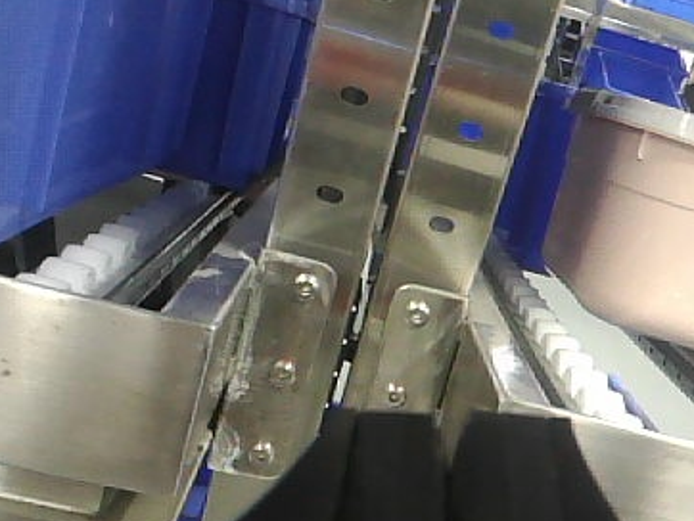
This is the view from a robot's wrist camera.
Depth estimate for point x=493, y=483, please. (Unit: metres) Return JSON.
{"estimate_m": 0.095}
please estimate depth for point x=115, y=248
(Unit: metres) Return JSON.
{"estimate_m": 0.537}
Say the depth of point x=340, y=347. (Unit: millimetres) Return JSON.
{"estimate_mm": 485}
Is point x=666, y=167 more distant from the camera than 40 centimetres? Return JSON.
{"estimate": true}
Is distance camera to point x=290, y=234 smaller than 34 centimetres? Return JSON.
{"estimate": false}
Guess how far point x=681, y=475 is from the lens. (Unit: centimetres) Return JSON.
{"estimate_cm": 36.7}
